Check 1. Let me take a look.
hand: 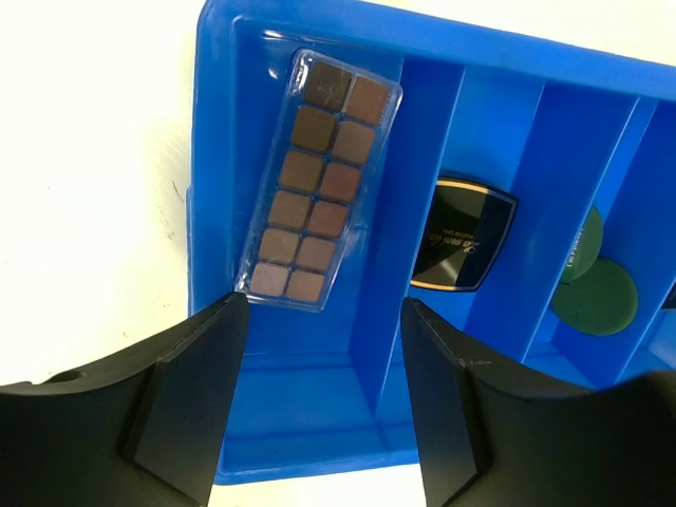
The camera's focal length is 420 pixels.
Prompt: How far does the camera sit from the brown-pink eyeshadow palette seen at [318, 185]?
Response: 21.1 centimetres.

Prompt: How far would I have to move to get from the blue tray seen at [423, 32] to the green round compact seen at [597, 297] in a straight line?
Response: 22.4 centimetres.

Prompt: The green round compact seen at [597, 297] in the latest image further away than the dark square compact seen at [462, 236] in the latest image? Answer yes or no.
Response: Yes.

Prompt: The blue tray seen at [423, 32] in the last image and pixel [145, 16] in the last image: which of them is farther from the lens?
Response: Pixel [145, 16] in the last image.

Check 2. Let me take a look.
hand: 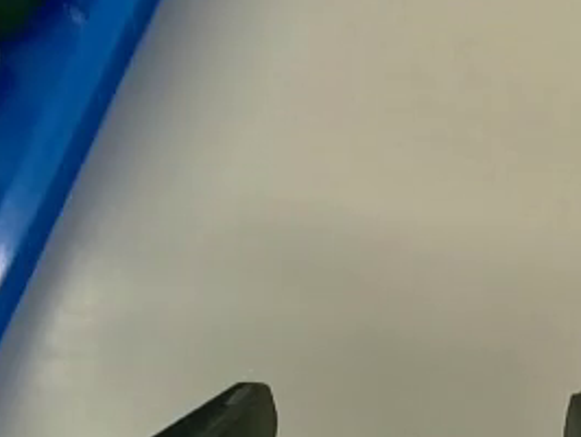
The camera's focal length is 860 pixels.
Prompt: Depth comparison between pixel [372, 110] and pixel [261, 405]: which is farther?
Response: Pixel [372, 110].

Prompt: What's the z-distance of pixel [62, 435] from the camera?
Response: 33.8 centimetres.

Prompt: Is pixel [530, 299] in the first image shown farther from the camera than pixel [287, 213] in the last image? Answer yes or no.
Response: No.

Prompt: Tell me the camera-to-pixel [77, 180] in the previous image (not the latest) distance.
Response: 19.3 centimetres.

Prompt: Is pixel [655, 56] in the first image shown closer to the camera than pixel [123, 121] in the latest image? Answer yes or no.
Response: Yes.

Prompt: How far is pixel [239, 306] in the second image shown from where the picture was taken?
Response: 35.4 centimetres.

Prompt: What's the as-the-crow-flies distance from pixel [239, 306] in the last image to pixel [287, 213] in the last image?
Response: 4.3 centimetres.

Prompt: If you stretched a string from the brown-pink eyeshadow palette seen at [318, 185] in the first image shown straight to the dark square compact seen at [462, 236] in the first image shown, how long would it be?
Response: 8.4 centimetres.

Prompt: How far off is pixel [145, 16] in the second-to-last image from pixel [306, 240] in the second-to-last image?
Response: 12.2 centimetres.

